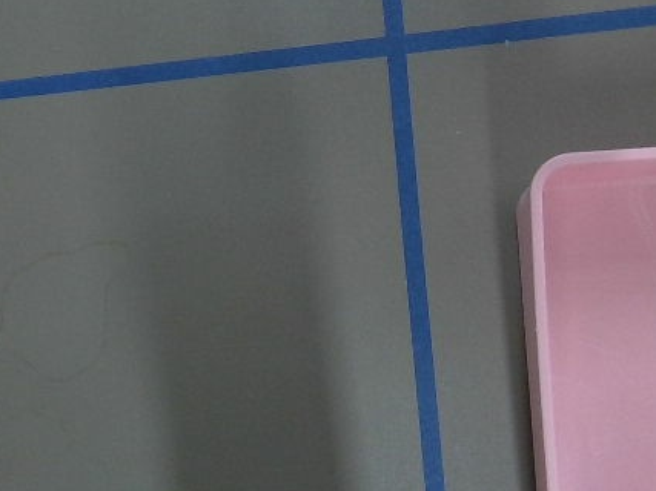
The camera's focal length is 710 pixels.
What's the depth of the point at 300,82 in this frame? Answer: 14.7 inches
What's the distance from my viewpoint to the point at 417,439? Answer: 14.8 inches
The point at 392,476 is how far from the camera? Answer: 14.9 inches
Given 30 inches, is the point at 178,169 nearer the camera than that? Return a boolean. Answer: true
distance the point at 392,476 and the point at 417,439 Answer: 0.9 inches
